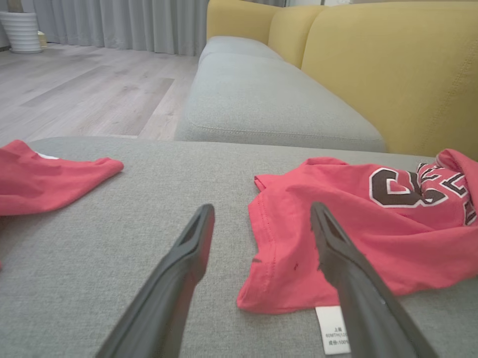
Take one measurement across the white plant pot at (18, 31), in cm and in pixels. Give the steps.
True span: about 29.1 cm
Opposite edges: (6, 34), (38, 28)
Apparent span = sqrt((38 - 6)^2 + (34 - 28)^2) = 33 px
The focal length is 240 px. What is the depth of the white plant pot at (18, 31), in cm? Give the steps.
Distance = focal length * true span / apparent span = 240 * 29.1 / 33 = 211.6 cm
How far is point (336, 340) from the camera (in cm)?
16.9
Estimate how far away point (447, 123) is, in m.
0.578
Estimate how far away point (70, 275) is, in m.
0.181
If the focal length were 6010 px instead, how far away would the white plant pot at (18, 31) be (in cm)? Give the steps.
Distance = focal length * true span / apparent span = 6010 * 29.1 / 33 = 5299.7 cm
